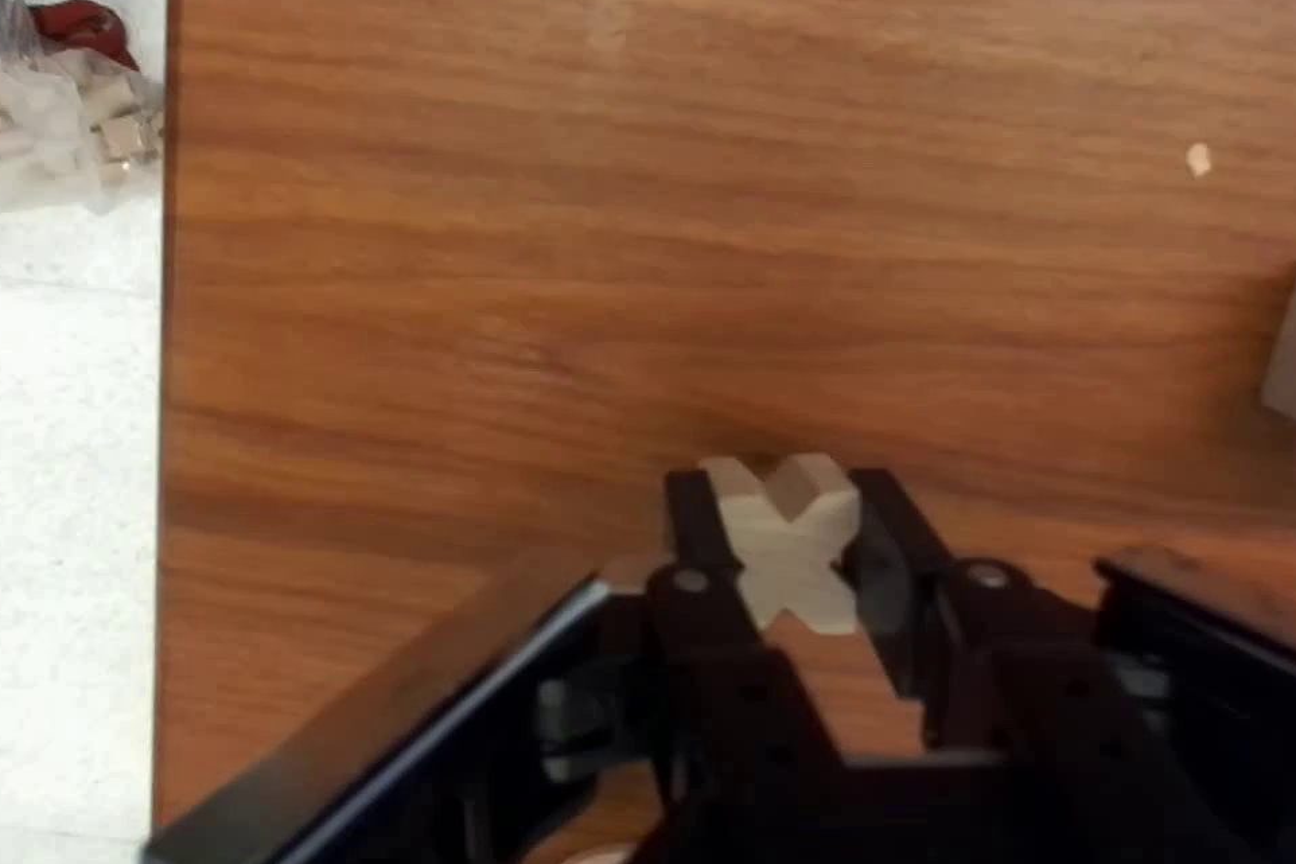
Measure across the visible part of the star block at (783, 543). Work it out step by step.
Real size ~ 2.7 cm
Opposite edges: (780, 464), (786, 612)
Size in the image = sqrt((786 - 780)**2 + (612 - 464)**2) = 148 px
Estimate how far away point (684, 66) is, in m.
0.18
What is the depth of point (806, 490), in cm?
16.4
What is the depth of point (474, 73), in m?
0.18
